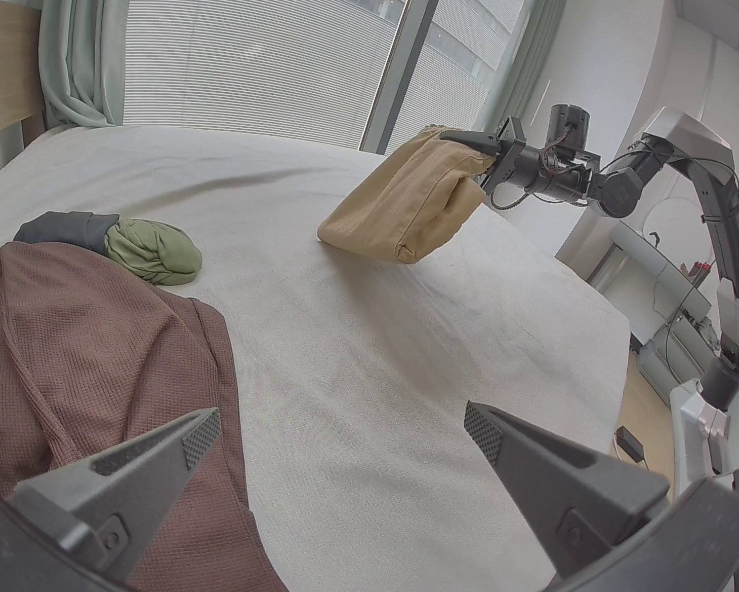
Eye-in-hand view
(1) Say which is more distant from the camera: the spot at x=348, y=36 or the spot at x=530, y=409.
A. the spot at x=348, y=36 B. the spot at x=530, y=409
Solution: A
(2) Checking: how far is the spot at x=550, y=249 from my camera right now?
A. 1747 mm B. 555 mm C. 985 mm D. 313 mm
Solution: A
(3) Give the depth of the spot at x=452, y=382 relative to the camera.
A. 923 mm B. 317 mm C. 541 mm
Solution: B
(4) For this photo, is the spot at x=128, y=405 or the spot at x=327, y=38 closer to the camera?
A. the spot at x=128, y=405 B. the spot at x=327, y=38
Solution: A
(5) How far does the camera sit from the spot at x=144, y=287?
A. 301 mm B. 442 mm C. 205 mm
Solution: C
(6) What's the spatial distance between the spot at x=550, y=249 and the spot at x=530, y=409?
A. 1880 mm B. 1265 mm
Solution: A
